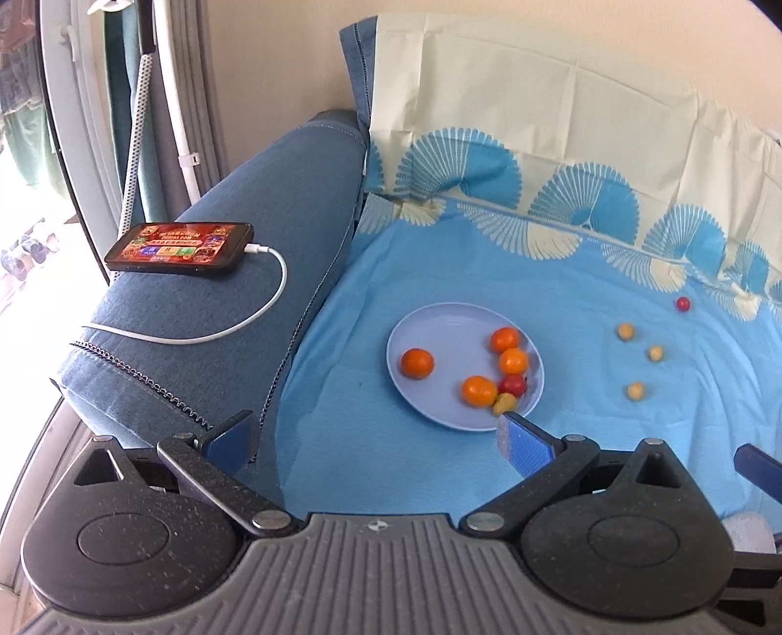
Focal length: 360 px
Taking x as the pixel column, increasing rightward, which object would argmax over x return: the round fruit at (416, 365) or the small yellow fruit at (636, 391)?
the small yellow fruit

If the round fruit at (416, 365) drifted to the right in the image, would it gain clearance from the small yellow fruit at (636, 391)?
no

